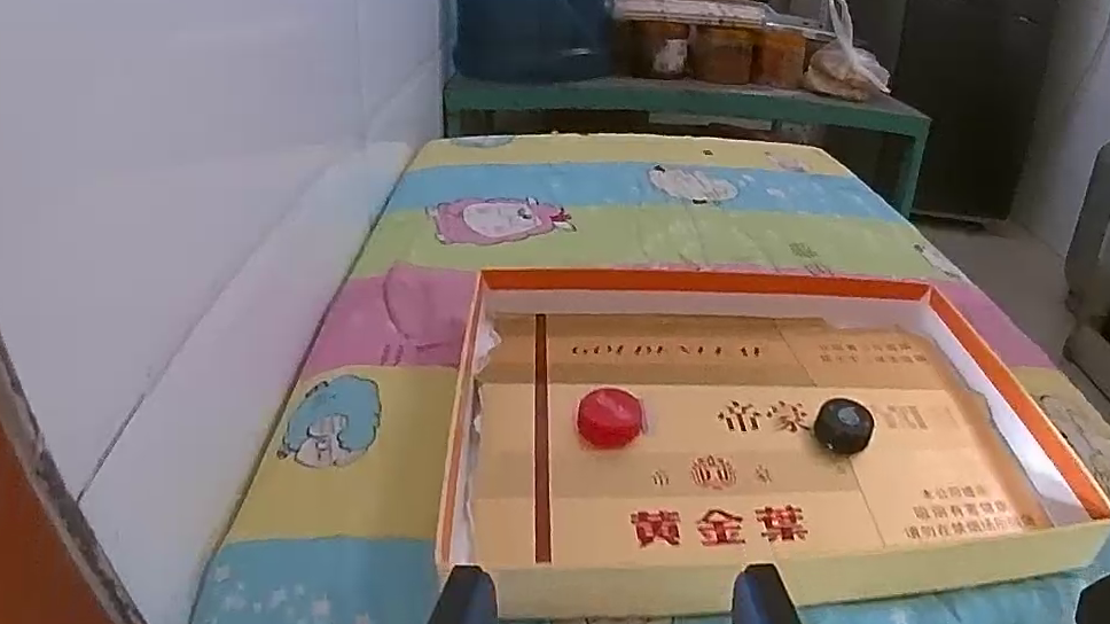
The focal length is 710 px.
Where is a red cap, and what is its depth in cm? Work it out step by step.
Pixel: (608, 418)
Edges: (576, 418), (646, 418)
Span in the image = 646 - 576 = 70 px
Real span: about 3.2 cm
Distance = focal length * real span / span in the image = 710 * 3.2 / 70 = 32.5 cm
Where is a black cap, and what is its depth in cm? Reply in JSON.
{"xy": [843, 427], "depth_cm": 33.4}
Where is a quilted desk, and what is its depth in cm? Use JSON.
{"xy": [307, 610], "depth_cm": 24.6}
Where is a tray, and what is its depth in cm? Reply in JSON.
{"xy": [896, 571], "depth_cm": 25.5}
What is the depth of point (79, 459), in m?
0.18
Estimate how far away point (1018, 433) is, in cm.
34.5
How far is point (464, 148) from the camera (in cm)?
74.5
